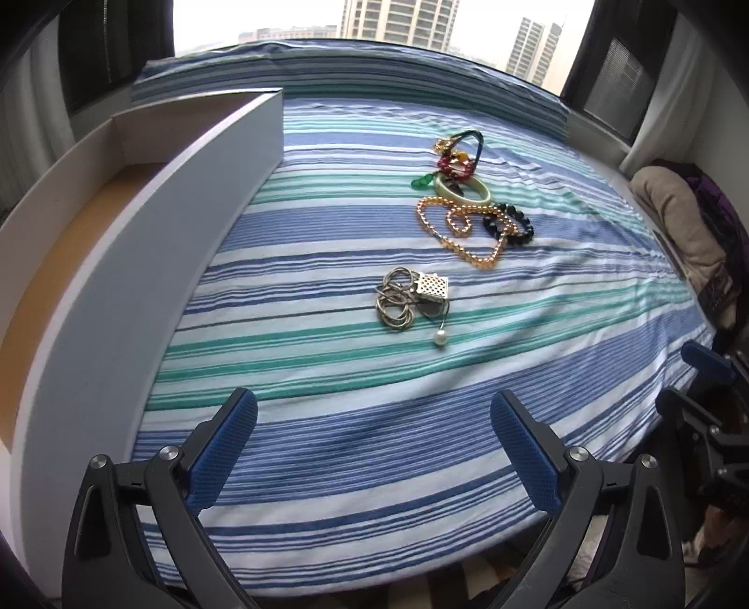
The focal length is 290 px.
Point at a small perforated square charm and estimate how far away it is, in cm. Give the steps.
Position in the image: (430, 286)
Endpoints: (416, 285), (447, 289)
Apparent size = sqrt((447 - 416)**2 + (289 - 285)**2) = 31 px
Physical size ~ 2.6 cm
Depth = focal length * physical size / apparent size = 290 * 2.6 / 31 = 24.3 cm
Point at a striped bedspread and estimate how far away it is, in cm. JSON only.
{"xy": [373, 470], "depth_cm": 16.0}
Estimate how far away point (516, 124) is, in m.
0.61
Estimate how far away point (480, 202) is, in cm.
31.5
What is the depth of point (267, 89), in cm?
24.3
